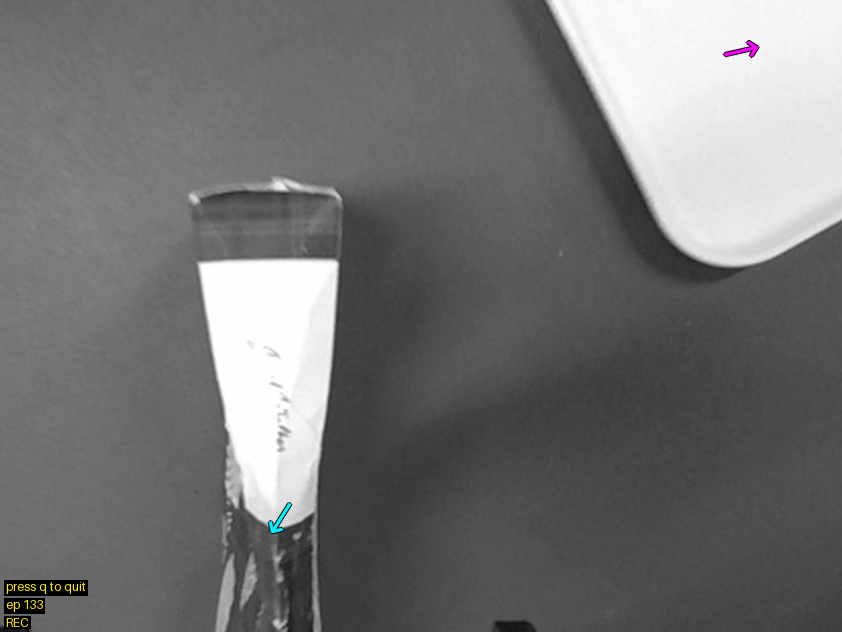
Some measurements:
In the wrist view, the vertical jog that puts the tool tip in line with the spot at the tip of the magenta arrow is 153 millimeters up.
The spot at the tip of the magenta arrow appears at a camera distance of 293 millimeters.
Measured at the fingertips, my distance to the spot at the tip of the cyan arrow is 55 millimeters.
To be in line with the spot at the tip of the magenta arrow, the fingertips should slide 178 millimeters right.
